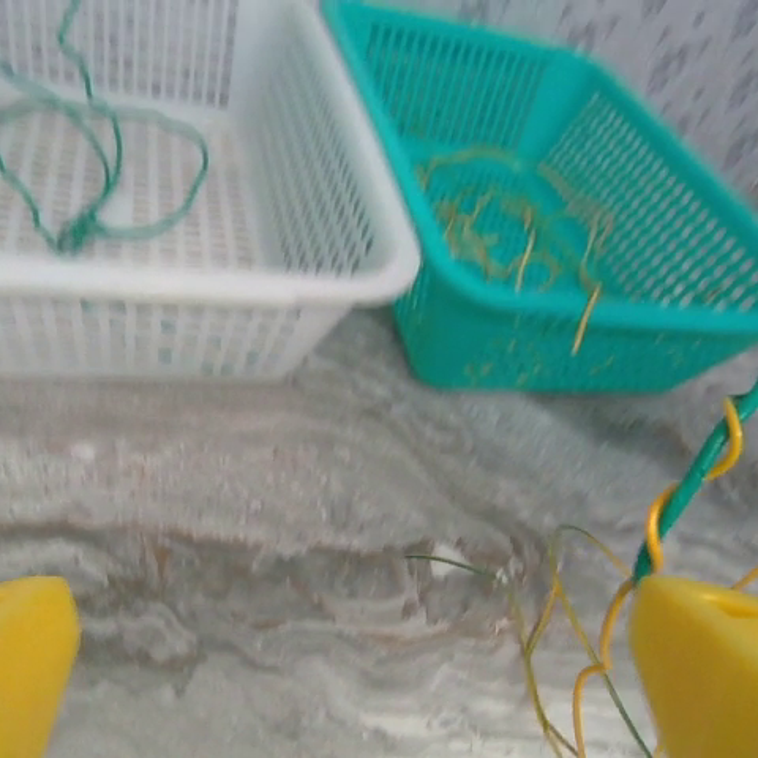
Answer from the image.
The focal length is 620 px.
[request] If the camera-carrying gripper advances 20 cm, do the fingertips travel past the point even with the teal basket @ (690, 283)? Return a boolean.
[reply] false
[request] From the camera's perspective, does the hand sit right or left of the teal basket @ (690, 283)?
[reply] left
